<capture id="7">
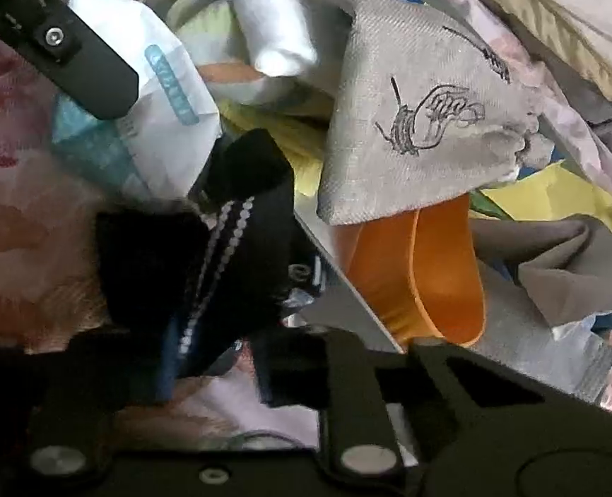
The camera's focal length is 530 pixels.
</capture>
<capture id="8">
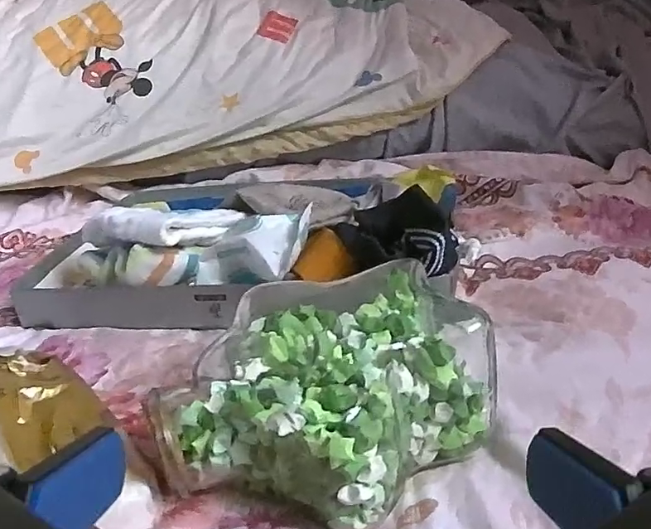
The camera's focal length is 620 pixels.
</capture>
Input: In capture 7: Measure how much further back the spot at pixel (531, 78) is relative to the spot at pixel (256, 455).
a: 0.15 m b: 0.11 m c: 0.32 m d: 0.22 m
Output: c
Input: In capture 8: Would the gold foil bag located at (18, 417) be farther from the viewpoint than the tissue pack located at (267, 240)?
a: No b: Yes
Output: a
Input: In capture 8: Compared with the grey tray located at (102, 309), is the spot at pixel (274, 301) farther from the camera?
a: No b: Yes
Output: a
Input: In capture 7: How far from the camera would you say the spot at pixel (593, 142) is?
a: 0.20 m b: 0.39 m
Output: b
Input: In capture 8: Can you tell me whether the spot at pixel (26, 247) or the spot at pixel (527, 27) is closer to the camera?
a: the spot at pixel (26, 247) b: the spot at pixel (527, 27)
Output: a
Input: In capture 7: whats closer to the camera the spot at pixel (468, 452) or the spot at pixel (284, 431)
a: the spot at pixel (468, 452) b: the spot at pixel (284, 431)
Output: a
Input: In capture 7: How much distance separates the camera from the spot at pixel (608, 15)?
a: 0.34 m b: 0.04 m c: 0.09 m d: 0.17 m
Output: a
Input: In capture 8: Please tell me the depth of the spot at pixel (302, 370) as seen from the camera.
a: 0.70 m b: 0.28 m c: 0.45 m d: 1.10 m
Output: b
